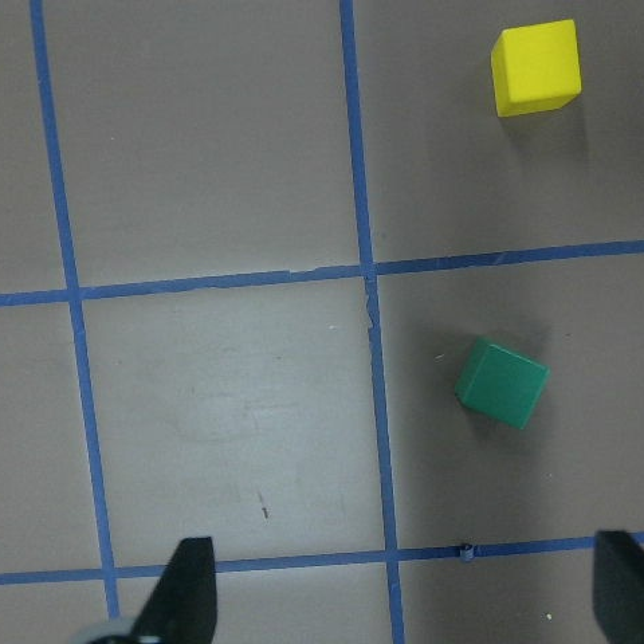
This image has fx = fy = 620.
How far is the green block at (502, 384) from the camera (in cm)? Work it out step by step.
Physical span ≈ 5.6 cm
Edge pixels: (465, 367), (537, 400)
Apparent span = √((537 - 465)² + (400 - 367)²) = 79 px
Distance = focal length · physical span / apparent span = 620 · 5.6 / 79 = 43.9 cm
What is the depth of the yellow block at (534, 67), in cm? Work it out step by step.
Physical span ≈ 5.8 cm
Edge pixels: (493, 73), (578, 62)
Apparent span = √((578 - 493)² + (73 - 62)²) = 86 px
Distance = focal length · physical span / apparent span = 620 · 5.8 / 86 = 41.8 cm
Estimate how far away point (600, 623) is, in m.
0.142
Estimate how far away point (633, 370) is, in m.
0.496
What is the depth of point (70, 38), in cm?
48.0
